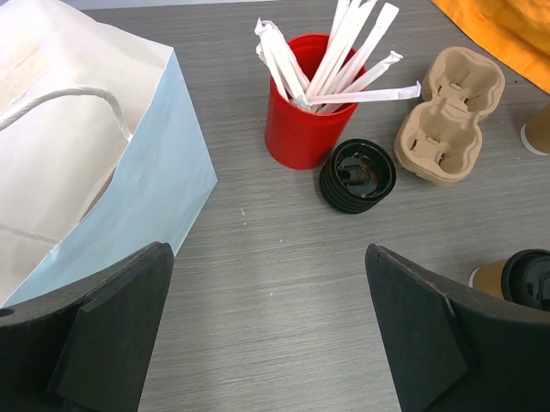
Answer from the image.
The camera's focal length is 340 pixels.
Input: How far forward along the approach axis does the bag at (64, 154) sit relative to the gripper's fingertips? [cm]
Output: 18.2 cm.
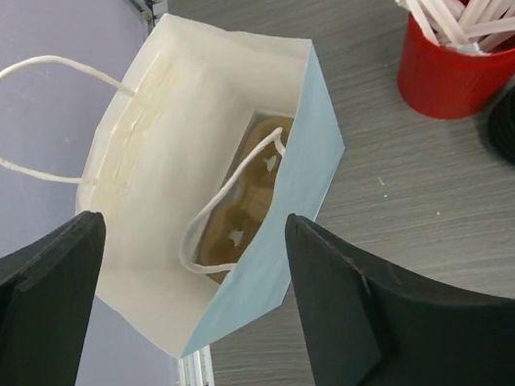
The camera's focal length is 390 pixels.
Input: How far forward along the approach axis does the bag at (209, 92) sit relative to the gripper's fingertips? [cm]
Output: 22.0 cm.
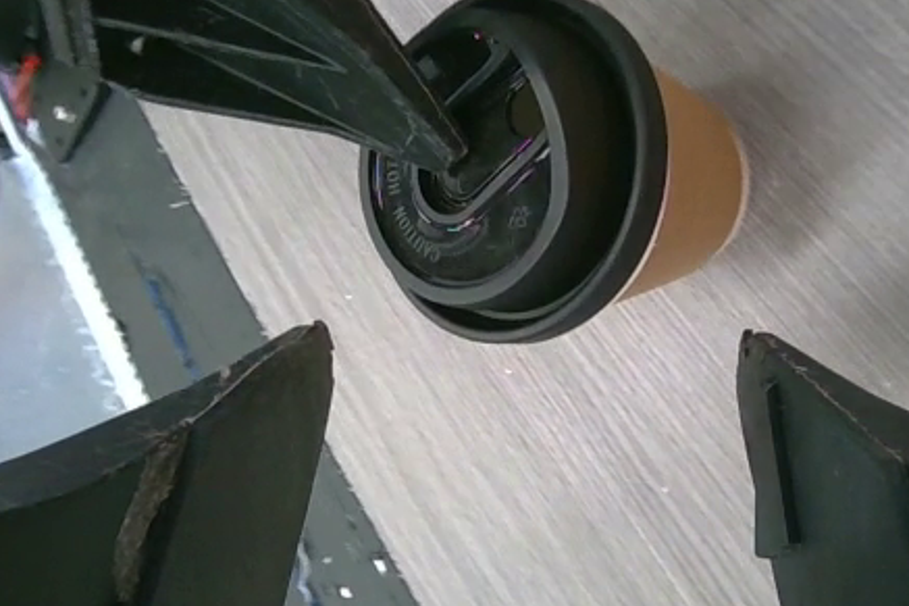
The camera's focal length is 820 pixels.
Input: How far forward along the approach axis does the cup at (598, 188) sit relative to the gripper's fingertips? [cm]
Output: 4.3 cm.
